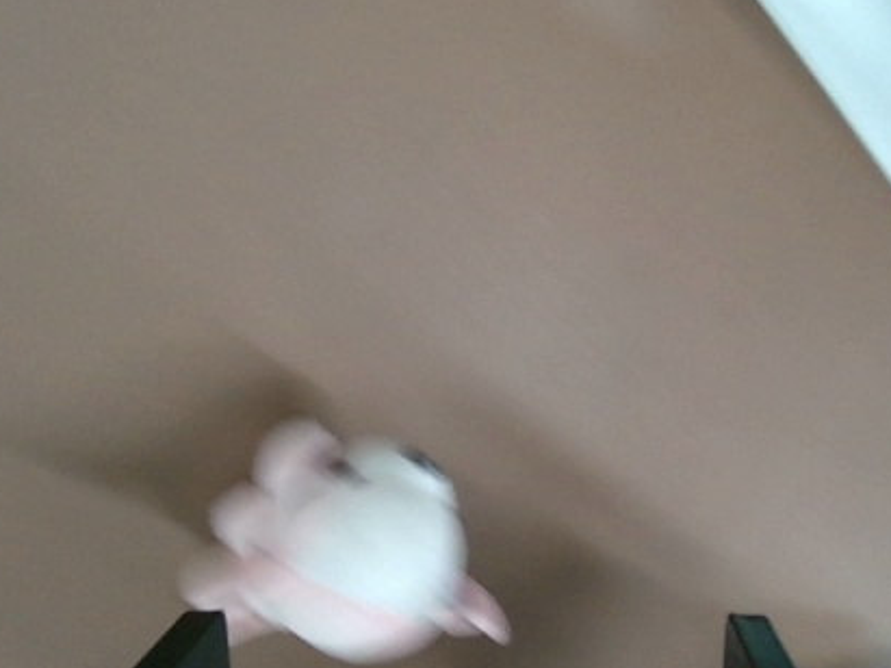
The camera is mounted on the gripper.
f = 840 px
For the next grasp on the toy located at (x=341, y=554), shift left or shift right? Hmm, left.
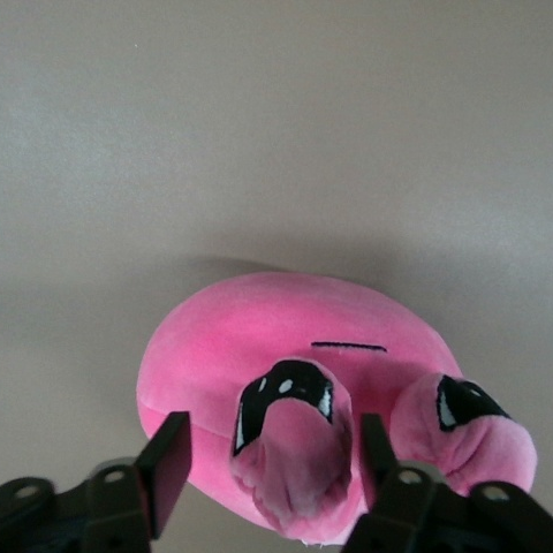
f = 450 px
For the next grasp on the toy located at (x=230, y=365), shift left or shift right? Hmm, left.
